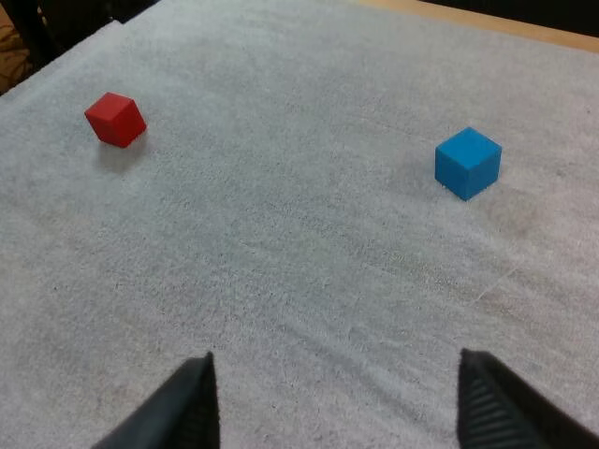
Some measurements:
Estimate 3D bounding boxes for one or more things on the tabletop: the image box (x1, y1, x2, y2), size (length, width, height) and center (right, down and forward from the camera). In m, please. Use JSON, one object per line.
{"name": "blue cube", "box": [435, 127, 502, 200], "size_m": [0.045, 0.043, 0.038], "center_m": [0.150, -0.051, 0.512]}

